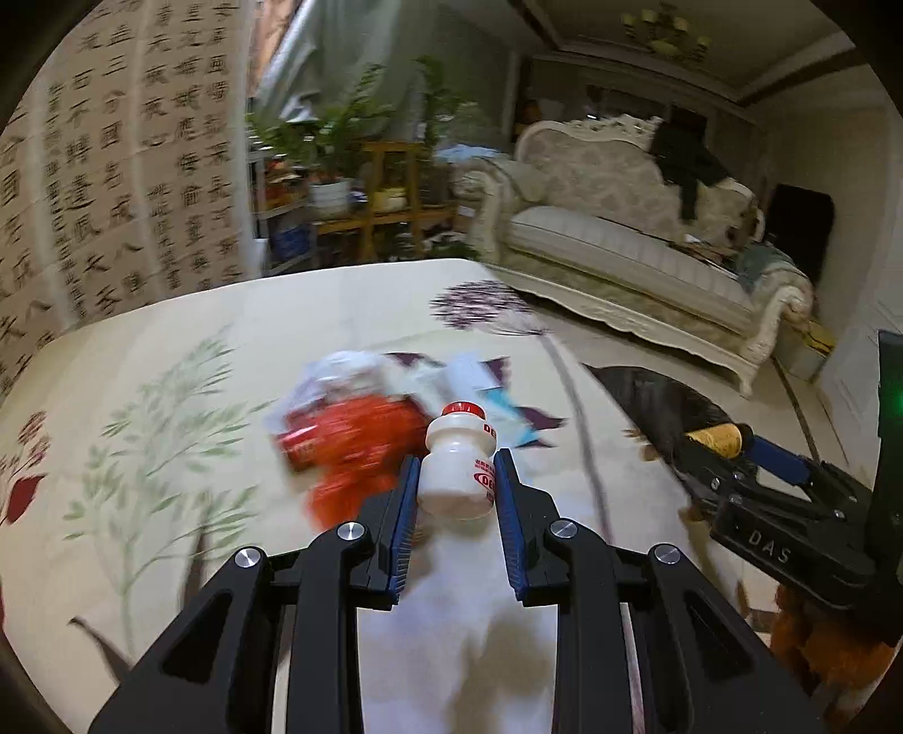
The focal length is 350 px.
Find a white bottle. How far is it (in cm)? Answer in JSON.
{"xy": [456, 485], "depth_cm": 10.6}
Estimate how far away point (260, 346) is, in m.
0.282
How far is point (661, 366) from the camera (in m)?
1.423
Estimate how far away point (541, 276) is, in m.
1.561
